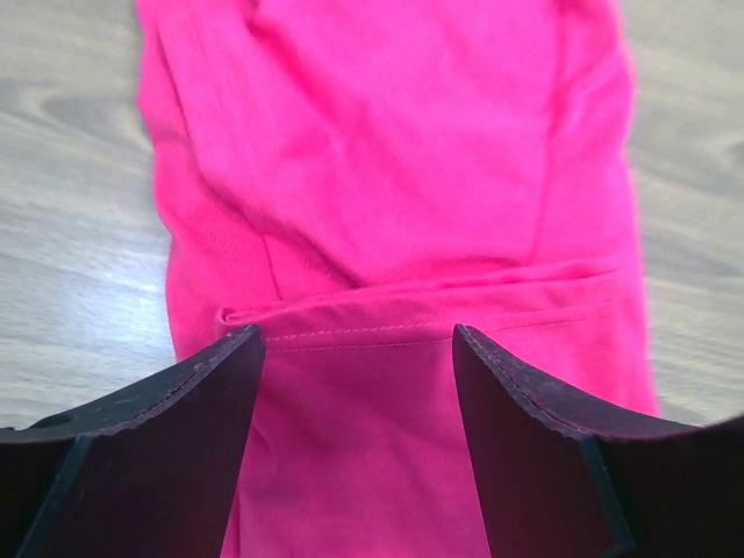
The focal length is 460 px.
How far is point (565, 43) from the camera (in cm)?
21.7
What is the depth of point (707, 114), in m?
0.252
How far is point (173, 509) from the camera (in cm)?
8.3
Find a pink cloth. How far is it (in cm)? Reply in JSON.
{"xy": [386, 173], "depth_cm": 18.8}
